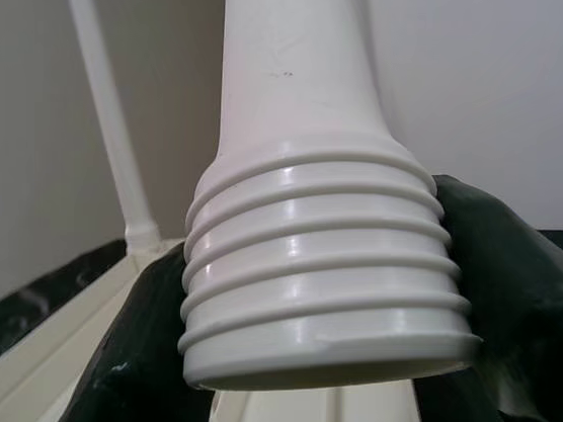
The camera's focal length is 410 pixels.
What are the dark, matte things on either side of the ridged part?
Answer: Gripper fingers
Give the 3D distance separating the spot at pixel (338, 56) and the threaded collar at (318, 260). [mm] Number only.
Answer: 45
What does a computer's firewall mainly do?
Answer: Filters network traffic
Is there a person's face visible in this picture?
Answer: No, there is no face in the picture.
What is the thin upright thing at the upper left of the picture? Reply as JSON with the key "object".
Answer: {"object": "white rod"}
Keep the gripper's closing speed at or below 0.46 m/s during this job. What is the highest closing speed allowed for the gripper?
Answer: The gripper may close at up to 0.46 m/s.
